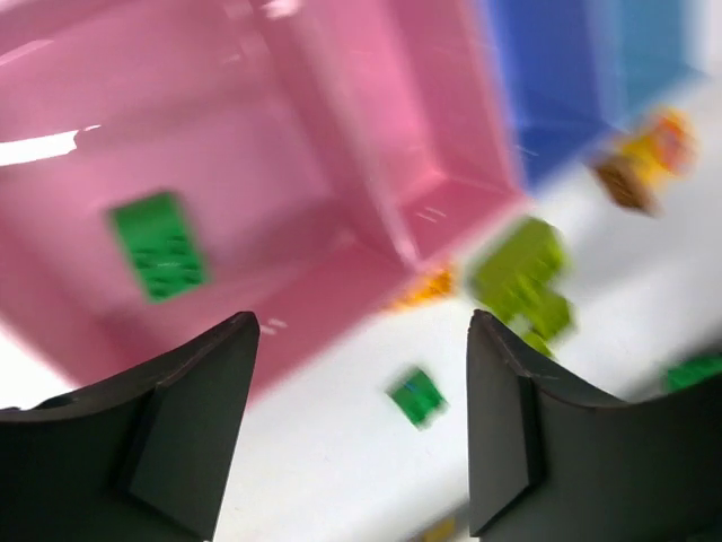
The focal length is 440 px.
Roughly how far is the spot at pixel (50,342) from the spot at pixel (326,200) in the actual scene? 15.2cm
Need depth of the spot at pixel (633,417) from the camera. 4.8cm
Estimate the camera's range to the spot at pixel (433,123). 26.9cm
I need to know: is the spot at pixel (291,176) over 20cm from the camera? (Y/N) Y
